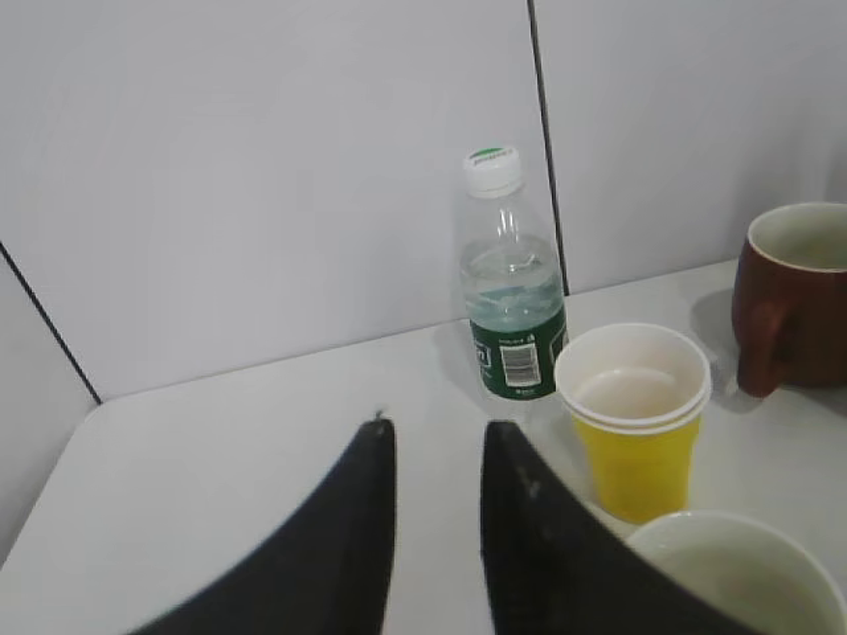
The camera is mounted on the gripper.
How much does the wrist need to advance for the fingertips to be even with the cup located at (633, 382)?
0.209 m
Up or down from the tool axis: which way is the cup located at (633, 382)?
down
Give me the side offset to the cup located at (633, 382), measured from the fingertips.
right by 0.107 m
